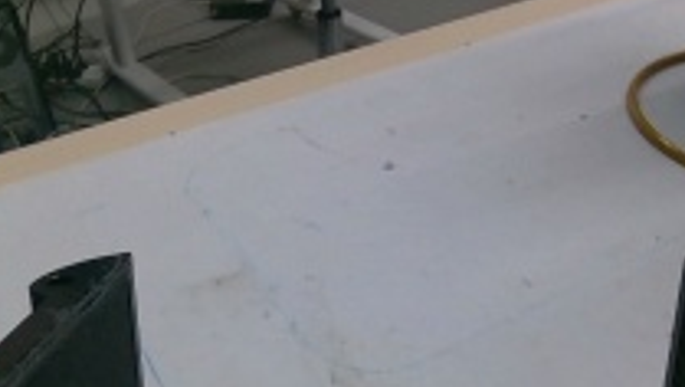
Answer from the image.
Along the viewing direction, how far away is the white sheet seen at (457, 296), in centimeters? Just the number.
26.7

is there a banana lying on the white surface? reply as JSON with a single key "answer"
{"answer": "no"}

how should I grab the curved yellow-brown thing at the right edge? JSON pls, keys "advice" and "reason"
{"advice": "Move the camera right to see the rest of it first, then pinch across the thin curved band and lift gently.", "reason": "Only part of it is in frame, so its full shape and what it's attached to aren't visible."}

Tell me the distance between the camera and point (653, 106). I need it in centimeters. Just the number.
38.3

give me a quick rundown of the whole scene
A white, slightly marked work surface fills most of the view, with a pale tan edge running diagonally along the top. Dark gripper parts show at the lower left and right edge, and part of a yellow-brown ring-like object is at the upper right. Beyond the surface there's a grey floor with cables and what look like metal legs or poles.

